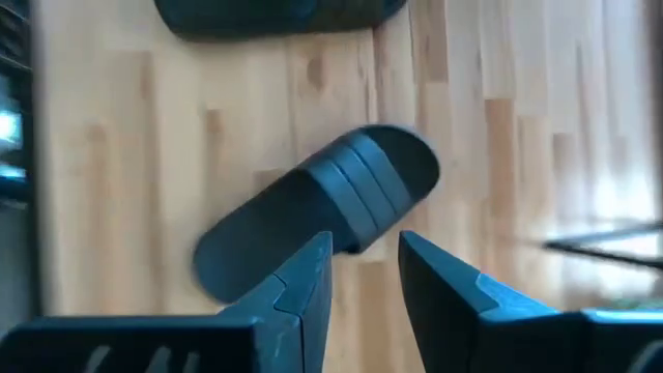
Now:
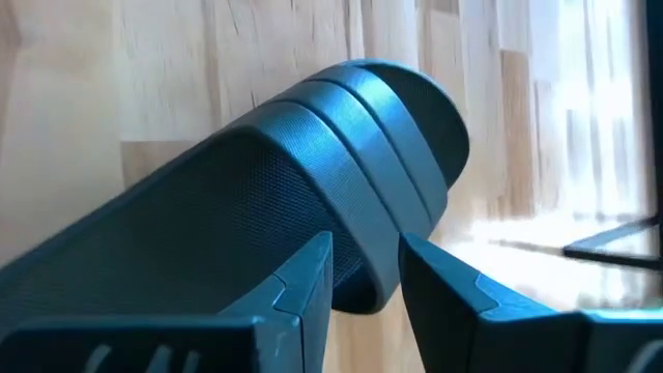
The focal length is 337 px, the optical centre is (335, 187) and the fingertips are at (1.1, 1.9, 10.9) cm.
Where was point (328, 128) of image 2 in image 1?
[339, 168]
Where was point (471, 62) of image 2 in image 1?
[458, 111]
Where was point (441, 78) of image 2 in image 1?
[432, 126]
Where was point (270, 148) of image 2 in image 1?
[312, 181]
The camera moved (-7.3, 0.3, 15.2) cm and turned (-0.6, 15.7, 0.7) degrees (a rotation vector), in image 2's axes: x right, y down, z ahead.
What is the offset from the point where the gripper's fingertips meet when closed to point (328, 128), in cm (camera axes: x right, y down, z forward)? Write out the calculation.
In image 1: (339, 168)
Lens distortion: small
With the camera's turn undone = (339, 168) rotated by (0.6, -15.7, -0.7) degrees = (244, 164)
Disparity in x = 244 - 328 = -84 px
Pixels from centre = 244 - 335 = -91 px
Depth = (focal length · move right - pixels from centre · move ahead) / disparity = (337 · (-7.3) - (-91) · 15.2) / (-84) = (-2460.1 - (-1383.2)) / (-84) = -1076.9 / (-84) = 12.8 cm
Right of the camera = (x - centre x) · depth / focal length = (328 - 335) · 12.8 / 337 = -0.3 cm
Down from the camera = (y - centre y) · depth / focal length = (128 - 187) · 12.8 / 337 = -2.2 cm
Offset = (right, down, depth) - fingertips = (-0.3, -2.2, 12.8) - (1.1, 1.9, 10.9) = (-1.4, -4.1, 1.9) cm
Is that point where the fingertips would close? no
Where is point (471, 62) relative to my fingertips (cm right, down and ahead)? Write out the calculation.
In image 1: (458, 111)
Lens distortion: small
With the camera's turn undone = (458, 111) rotated by (0.6, -15.7, -0.7) degrees = (360, 111)
Disparity in x = 360 - 471 = -111 px
Pixels from centre = 360 - 335 = 25 px
Depth = (focal length · move right - pixels from centre · move ahead) / disparity = (337 · (-7.3) - 25 · 15.2) / (-111) = (-2460.1 - 380) / (-111) = -2840.1 / (-111) = 25.6 cm
Right of the camera = (x - centre x) · depth / focal length = (471 - 335) · 25.6 / 337 = 10.3 cm
Down from the camera = (y - centre y) · depth / focal length = (62 - 187) · 25.6 / 337 = -9.5 cm
Offset = (right, down, depth) - fingertips = (10.3, -9.5, 25.6) - (1.1, 1.9, 10.9) = (9.2, -11.4, 14.7) cm
Is that point where the fingertips would close? no
